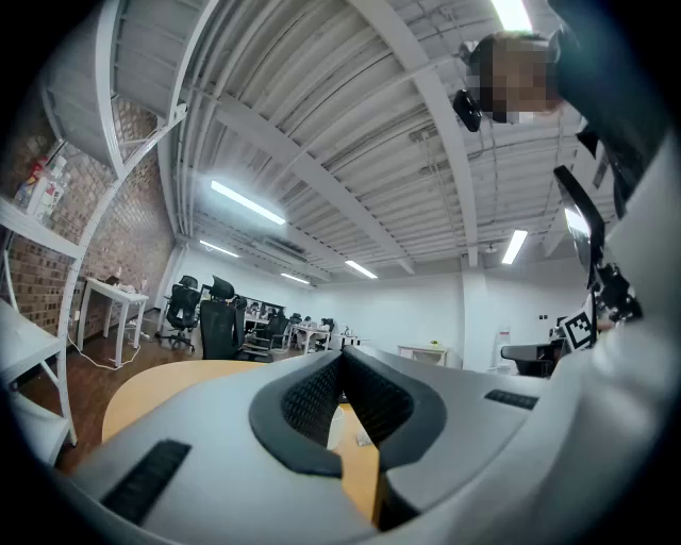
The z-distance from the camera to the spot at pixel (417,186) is 1.98 metres.
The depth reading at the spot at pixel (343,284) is 5.26 metres.
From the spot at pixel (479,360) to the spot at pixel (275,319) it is 4.33 metres.
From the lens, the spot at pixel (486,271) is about 2.96 metres away.
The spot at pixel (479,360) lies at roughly 2.52 metres from the camera.
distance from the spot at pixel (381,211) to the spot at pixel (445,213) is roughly 1.08 metres
